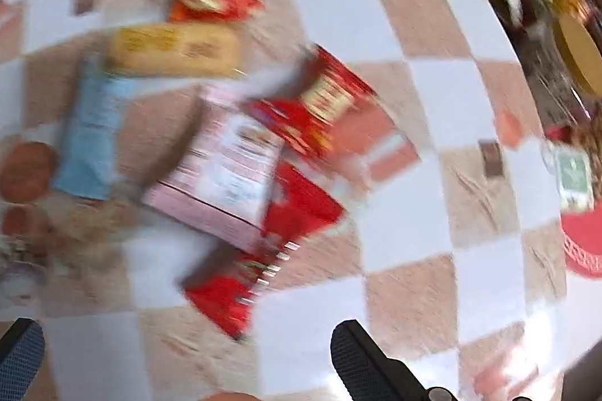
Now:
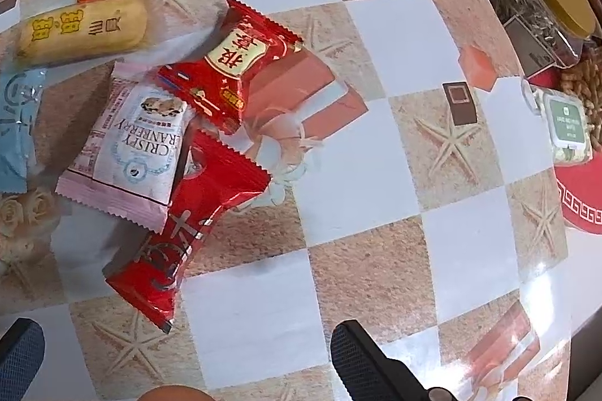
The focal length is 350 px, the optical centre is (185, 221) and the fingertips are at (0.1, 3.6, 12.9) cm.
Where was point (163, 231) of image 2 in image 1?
[253, 251]
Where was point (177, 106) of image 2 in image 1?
[269, 138]
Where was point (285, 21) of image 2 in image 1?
[359, 72]
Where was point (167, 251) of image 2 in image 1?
[252, 269]
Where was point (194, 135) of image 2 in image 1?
[281, 166]
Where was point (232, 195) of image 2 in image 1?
[312, 224]
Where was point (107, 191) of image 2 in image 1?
[203, 209]
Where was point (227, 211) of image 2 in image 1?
[303, 237]
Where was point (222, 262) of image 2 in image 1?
[292, 282]
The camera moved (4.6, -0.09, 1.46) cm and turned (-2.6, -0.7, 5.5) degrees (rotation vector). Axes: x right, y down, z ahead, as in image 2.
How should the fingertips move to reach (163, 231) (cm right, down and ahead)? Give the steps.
Match in image 1: (253, 251)
Lens distortion: small
With the camera's turn undone = (253, 251) rotated by (2.6, 0.7, -5.5) degrees = (259, 228)
Disparity in x = 259 - 163 = 96 px
Pixels from centre = 259 - 185 = 74 px
Depth = (focal length * move right - pixels from centre * move ahead) / disparity = (350 * 4.6 - 74 * 1.46) / 96 = (1610 - 108.04) / 96 = 1501.96 / 96 = 15.6 cm
Right of the camera = (x - centre x) * depth / focal length = (163 - 185) * 15.6 / 350 = -1.0 cm
Down from the camera = (y - centre y) * depth / focal length = (231 - 221) * 15.6 / 350 = 0.4 cm
Offset = (right, down, depth) - fingertips = (-1.0, 0.4, 15.6) - (0.1, 3.6, 12.9) = (-1.1, -3.2, 2.7) cm
Between the fingers? no
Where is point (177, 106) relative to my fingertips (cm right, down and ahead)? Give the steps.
Match in image 1: (269, 138)
Lens distortion: small
With the camera's turn undone = (269, 138) rotated by (2.6, 0.7, -5.5) degrees = (265, 113)
Disparity in x = 265 - 177 = 88 px
Pixels from centre = 265 - 185 = 80 px
Depth = (focal length * move right - pixels from centre * move ahead) / disparity = (350 * 4.6 - 80 * 1.46) / 88 = (1610 - 116.8) / 88 = 1493.2 / 88 = 17.0 cm
Right of the camera ~ -0.4 cm
Down from the camera ~ -5.8 cm
Offset = (right, down, depth) - fingertips = (-0.4, -5.8, 17.0) - (0.1, 3.6, 12.9) = (-0.5, -9.4, 4.1) cm
Between the fingers? no
